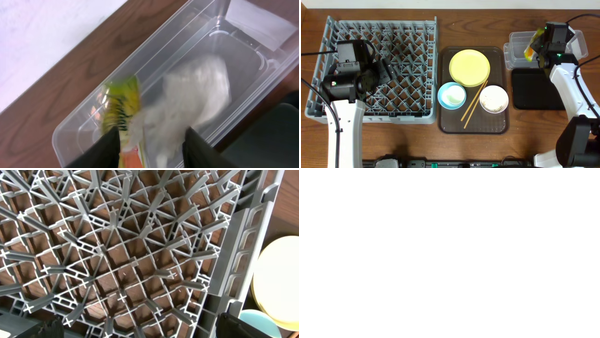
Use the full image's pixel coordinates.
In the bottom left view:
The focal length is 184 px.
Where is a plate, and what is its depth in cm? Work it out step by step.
Pixel: (289, 281)
Endpoints: (283, 236), (283, 328)
Apparent span = 328 - 236 = 92 px
True span ≈ 18.3 cm
Distance = focal length * true span / apparent span = 184 * 18.3 / 92 = 36.6 cm
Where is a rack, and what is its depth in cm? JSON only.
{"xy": [125, 258], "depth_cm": 33.9}
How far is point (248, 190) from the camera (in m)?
0.35
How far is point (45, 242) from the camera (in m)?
0.33
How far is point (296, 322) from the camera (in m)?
0.37
